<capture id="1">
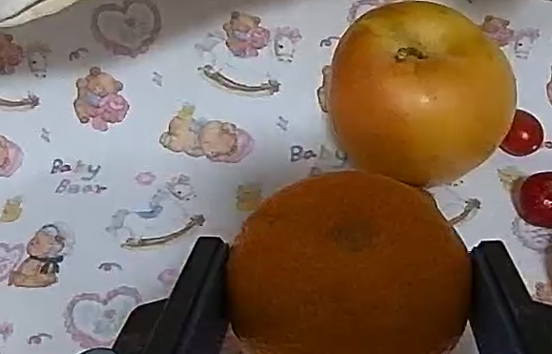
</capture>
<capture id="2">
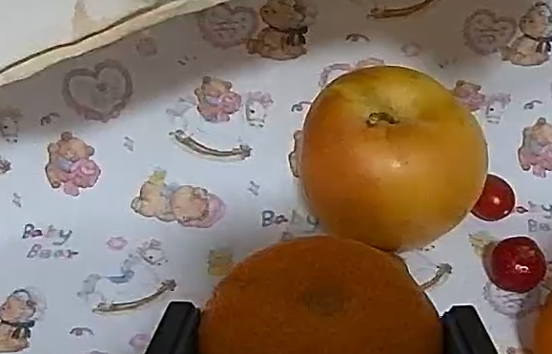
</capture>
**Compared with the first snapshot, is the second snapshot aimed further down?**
no

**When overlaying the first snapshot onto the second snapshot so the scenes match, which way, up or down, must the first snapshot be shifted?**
down

